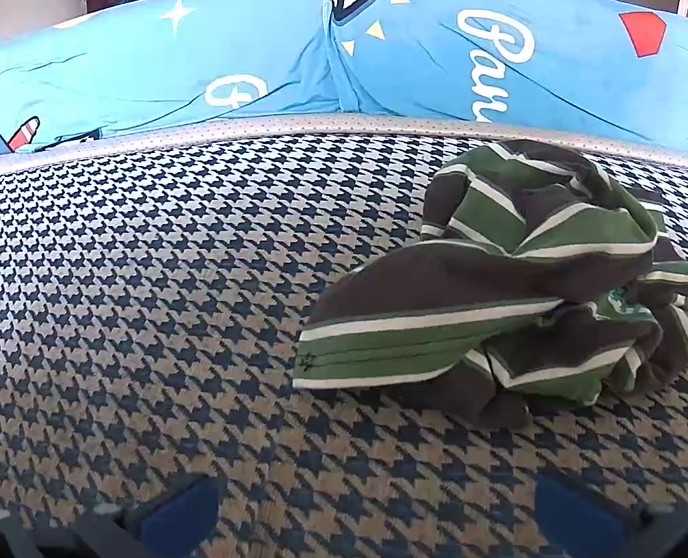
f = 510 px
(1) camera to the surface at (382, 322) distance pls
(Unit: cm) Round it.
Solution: About 24 centimetres from the camera.
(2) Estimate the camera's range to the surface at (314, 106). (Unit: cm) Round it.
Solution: It's roughly 55 centimetres from the lens.
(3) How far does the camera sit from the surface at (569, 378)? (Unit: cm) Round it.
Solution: I'd say 23 centimetres.
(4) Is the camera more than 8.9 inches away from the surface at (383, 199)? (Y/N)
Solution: Y
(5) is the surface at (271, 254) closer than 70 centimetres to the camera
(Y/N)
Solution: Y
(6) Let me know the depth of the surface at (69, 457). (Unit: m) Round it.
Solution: Its depth is about 0.25 metres.
